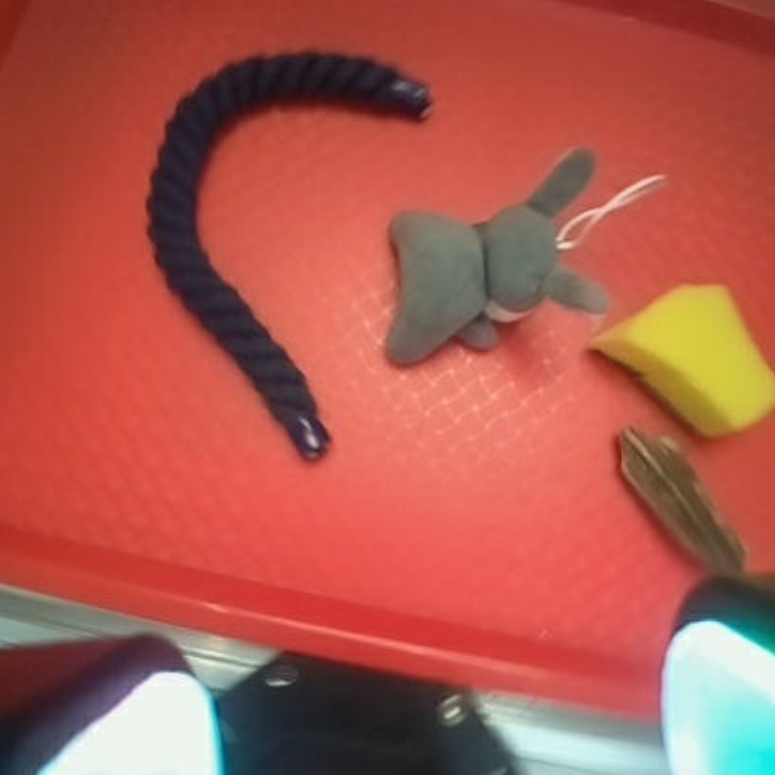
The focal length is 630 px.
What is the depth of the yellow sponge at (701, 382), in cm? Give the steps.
Real size ≈ 5.7 cm
Edge pixels: (651, 304), (734, 433)
Apparent size = √((734 − 651)² + (433 − 304)²) = 153 px
Depth = focal length × real size ÷ apparent size = 630 × 5.7 ÷ 153 = 23.5 cm
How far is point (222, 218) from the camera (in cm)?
23.8
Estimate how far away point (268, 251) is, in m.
0.238
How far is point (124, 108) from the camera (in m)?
0.241
